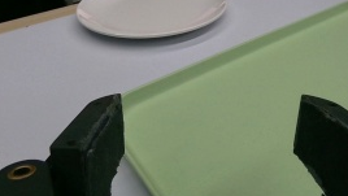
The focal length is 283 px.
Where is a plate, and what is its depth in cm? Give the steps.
Location: (152, 4)
Edges: (77, 8), (225, 8)
Span in pixels = 225 - 77 = 148 px
Physical span ≈ 20.6 cm
Distance = focal length * physical span / span in pixels = 283 * 20.6 / 148 = 39.4 cm
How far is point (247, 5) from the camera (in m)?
0.414
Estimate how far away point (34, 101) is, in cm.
26.3
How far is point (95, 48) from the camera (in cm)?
33.3
